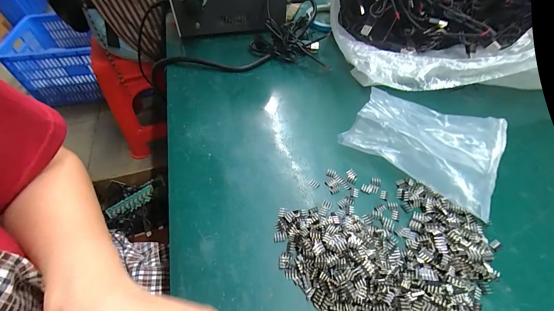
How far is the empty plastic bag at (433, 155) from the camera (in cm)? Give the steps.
Endpoints: (338, 135), (488, 218)
Real size: about 19.3 cm
Apparent size = sqrt((488 - 338)^2 + (218 - 135)^2) = 171 px
Focal length: about 260 px
Depth = focal length * real size / apparent size = 260 * 19.3 / 171 = 29.3 cm
